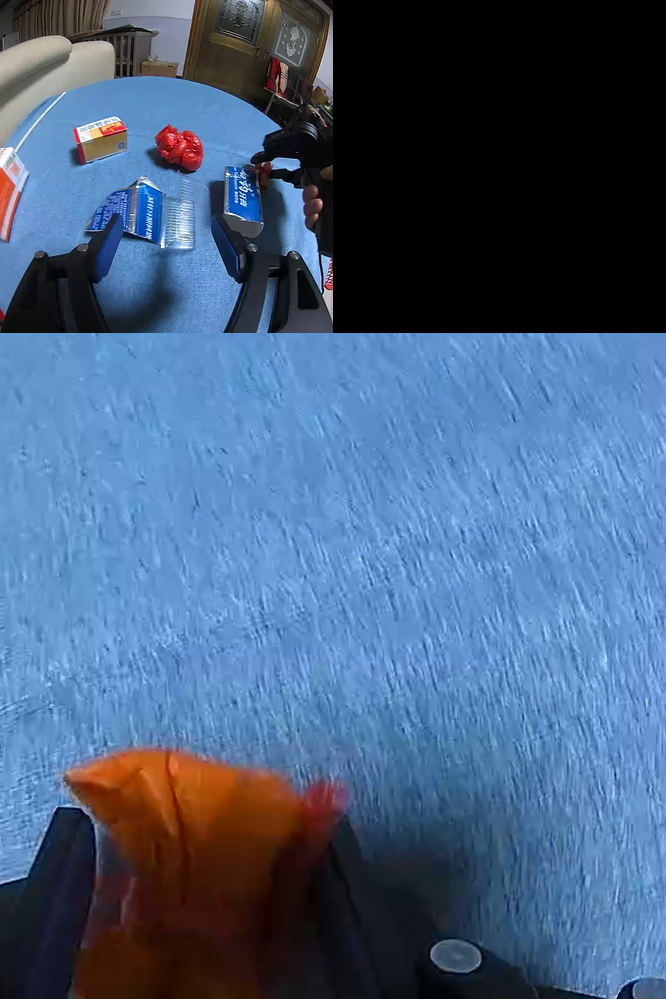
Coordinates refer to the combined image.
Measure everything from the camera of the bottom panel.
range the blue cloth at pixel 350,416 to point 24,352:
10 cm
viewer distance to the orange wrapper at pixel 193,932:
11 cm
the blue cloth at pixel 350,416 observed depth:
14 cm
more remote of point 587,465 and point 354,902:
point 587,465
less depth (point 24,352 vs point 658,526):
point 658,526
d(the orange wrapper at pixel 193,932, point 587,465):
11 cm
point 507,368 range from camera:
14 cm
